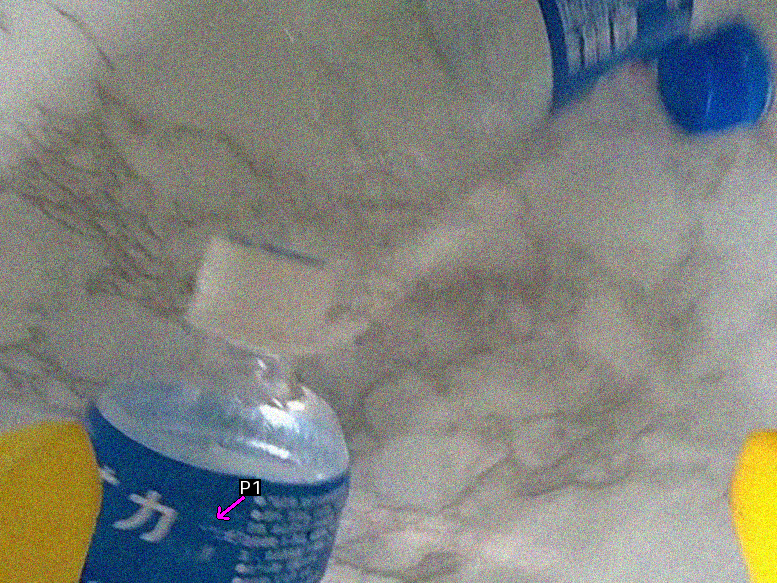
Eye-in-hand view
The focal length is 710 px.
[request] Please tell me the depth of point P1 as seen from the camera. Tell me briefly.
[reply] Its depth is about 138 millimetres.
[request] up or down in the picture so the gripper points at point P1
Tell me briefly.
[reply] Needs to go down.
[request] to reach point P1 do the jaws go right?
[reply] nope
